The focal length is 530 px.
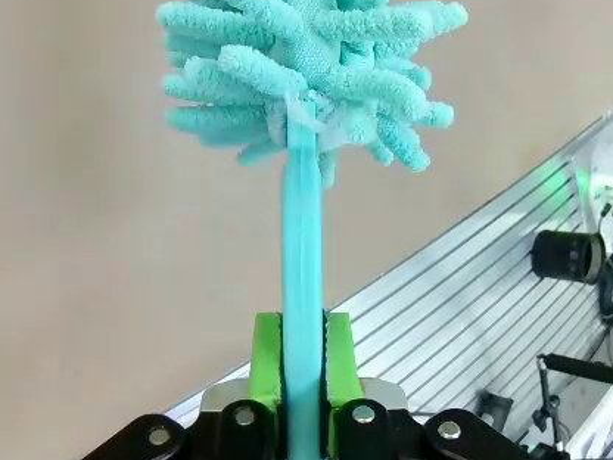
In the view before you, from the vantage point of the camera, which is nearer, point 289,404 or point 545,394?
point 289,404

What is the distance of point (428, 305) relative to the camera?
0.700m

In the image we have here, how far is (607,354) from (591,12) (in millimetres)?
670

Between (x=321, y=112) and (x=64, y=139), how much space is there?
0.862 ft

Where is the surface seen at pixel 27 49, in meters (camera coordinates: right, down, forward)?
(-0.182, -0.117, 0.304)

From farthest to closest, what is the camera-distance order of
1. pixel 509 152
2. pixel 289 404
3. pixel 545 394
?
1. pixel 545 394
2. pixel 509 152
3. pixel 289 404

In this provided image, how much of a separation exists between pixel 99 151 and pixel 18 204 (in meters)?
0.065

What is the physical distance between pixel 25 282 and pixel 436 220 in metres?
0.360

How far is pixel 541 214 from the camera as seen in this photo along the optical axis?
0.828 metres

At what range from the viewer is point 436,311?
0.712m

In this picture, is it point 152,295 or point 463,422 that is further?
point 152,295

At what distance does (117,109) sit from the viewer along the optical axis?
34.0cm

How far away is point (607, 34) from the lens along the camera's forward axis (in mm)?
671

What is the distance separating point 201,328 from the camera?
387 mm

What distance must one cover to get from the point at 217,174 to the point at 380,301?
0.339 m

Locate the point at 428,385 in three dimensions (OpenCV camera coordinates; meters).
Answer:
(0.171, 0.217, 0.716)

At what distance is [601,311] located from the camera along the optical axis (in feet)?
3.231

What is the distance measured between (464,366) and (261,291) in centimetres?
46.5

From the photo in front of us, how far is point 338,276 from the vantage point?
0.445 meters

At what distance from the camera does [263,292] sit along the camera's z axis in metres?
0.411

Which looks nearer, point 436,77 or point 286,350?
point 286,350

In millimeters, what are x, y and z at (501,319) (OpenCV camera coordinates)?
(305, 141, 794)

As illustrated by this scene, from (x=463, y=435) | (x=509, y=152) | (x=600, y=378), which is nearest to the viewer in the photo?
(x=463, y=435)
